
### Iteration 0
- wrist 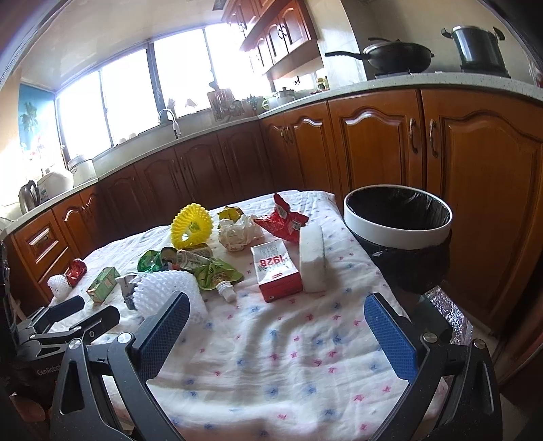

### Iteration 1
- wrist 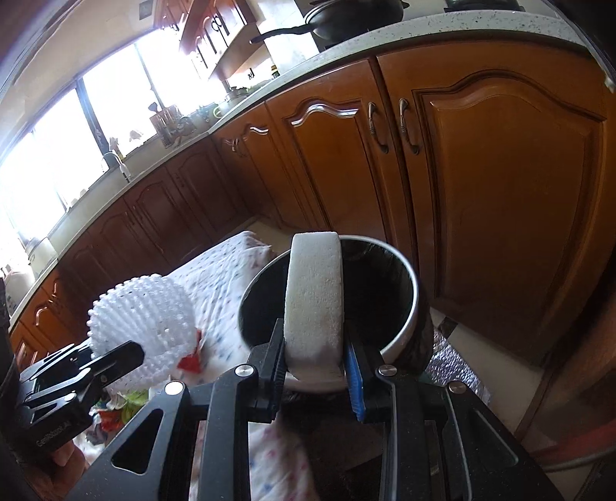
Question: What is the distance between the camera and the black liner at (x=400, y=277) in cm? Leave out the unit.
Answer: 25.9

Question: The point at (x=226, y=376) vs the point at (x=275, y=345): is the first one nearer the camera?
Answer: yes

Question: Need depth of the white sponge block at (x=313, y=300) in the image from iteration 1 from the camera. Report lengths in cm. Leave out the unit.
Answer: 11.2

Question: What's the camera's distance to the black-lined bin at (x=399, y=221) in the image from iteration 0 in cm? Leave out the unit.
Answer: 39.2

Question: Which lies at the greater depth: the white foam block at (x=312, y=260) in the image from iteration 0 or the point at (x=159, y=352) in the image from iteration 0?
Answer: white foam block at (x=312, y=260) in the image from iteration 0

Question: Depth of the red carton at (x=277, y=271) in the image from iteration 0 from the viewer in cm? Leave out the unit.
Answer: 24.4

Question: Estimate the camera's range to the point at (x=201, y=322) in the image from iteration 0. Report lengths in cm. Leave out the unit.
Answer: 22.9

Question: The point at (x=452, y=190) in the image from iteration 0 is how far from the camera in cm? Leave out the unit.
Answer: 43.9

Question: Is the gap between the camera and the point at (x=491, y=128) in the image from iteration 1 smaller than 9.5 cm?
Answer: no

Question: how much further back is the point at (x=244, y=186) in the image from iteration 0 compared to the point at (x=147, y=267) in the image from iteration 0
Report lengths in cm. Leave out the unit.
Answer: 138.0

